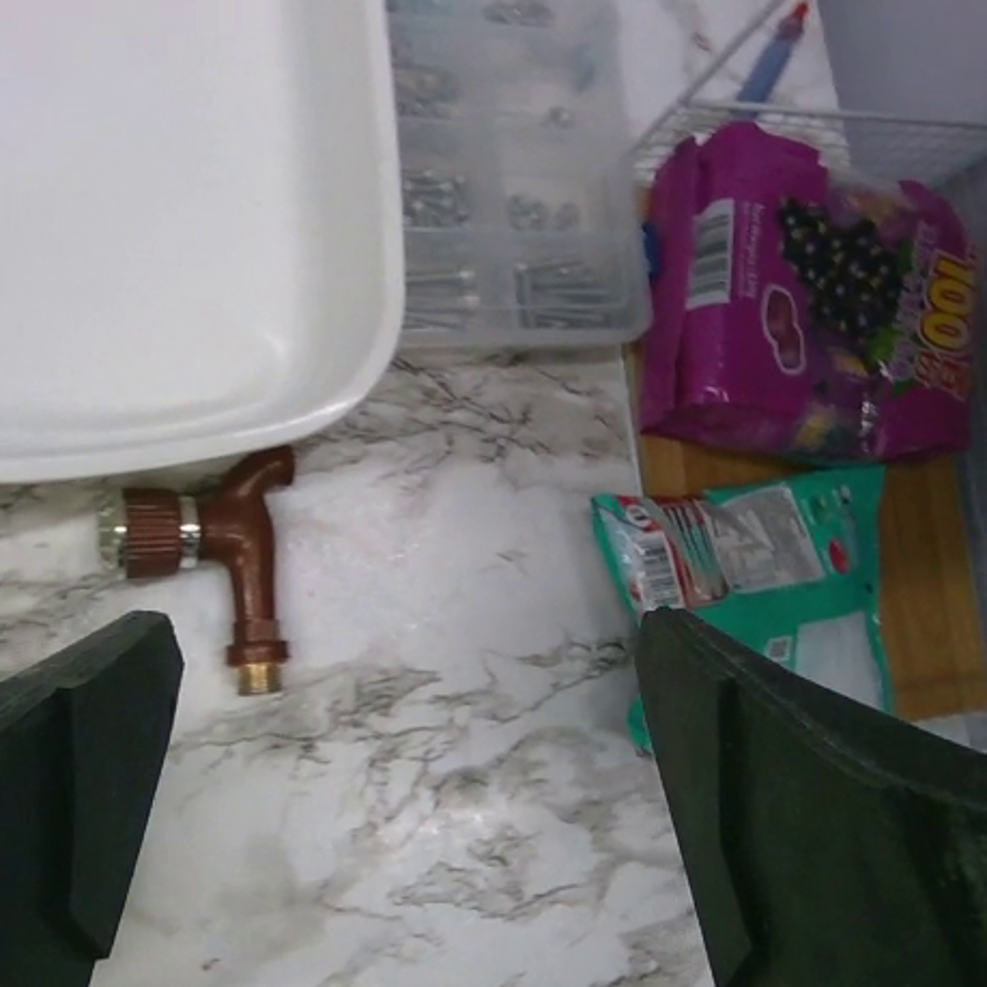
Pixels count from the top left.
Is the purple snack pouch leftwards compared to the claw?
no
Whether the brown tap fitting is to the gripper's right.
no
